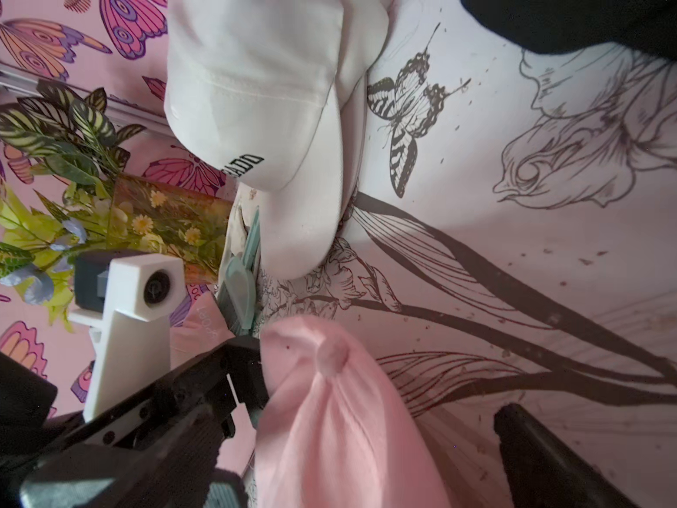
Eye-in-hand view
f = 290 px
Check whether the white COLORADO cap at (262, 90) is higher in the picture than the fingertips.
yes
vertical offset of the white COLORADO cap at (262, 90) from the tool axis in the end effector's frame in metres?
0.092 m up
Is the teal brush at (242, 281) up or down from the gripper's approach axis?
down
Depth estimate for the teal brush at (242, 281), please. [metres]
about 0.387 m
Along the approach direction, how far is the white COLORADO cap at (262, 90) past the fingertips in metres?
about 0.134 m
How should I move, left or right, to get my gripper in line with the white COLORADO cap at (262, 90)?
left
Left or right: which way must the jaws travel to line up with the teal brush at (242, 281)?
left
